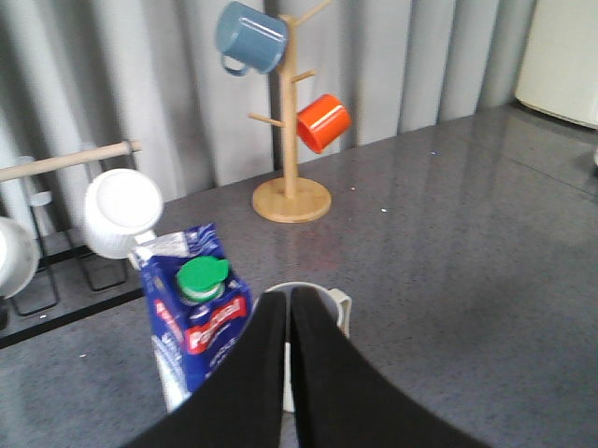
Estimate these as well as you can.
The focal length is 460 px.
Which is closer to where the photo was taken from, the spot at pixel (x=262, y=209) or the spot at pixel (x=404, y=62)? spot at pixel (x=262, y=209)
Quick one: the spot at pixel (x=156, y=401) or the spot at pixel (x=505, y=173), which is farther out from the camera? spot at pixel (x=505, y=173)
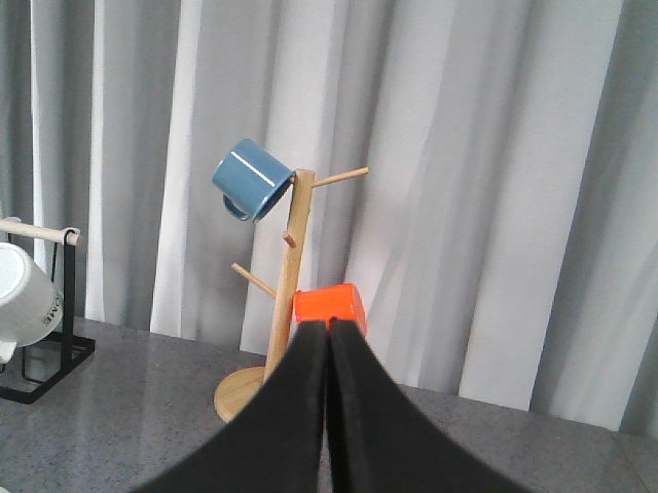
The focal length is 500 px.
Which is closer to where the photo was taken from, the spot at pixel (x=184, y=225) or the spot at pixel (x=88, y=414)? spot at pixel (x=88, y=414)
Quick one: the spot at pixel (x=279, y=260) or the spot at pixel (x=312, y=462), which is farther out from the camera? spot at pixel (x=279, y=260)
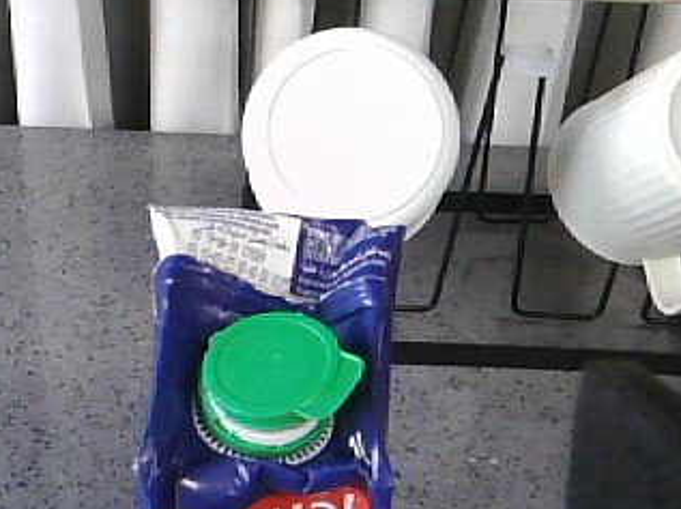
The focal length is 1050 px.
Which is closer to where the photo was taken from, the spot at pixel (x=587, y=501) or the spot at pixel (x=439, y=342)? spot at pixel (x=587, y=501)
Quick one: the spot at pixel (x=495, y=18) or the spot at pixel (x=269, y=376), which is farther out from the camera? spot at pixel (x=495, y=18)
